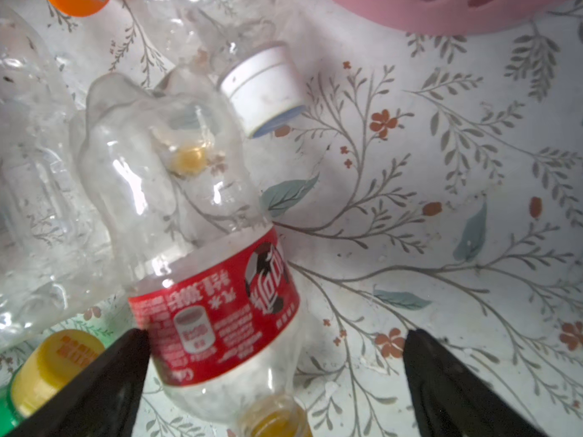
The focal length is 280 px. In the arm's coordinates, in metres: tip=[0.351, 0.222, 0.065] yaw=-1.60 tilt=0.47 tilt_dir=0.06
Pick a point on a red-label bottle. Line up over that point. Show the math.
Red-label bottle: at (221, 304)
Where the gripper would land: (274, 344)
Gap right in the picture ≈ -0.016 m
Gap up in the picture ≈ 0.015 m
Picture right, in the arm's axes = (cos(yaw), sin(yaw)) = (cos(-1.60), sin(-1.60)) = (-0.029, -1.000)
Picture up, in the arm's axes = (-sin(yaw), cos(yaw)) = (1.000, -0.029)
Move = gap right × picture right + gap up × picture up = -0.016 × (-0.029, -1.000) + 0.015 × (1.000, -0.029) = (0.015, 0.016) m
Target = tip + move = (0.351, 0.222) + (0.015, 0.016) = (0.366, 0.238) m
Length of the move = √(0.015² + 0.016²) = 0.022 m
Lined up to begin with (within 0.02 m)? 0.022 ≥ 0.02, so no
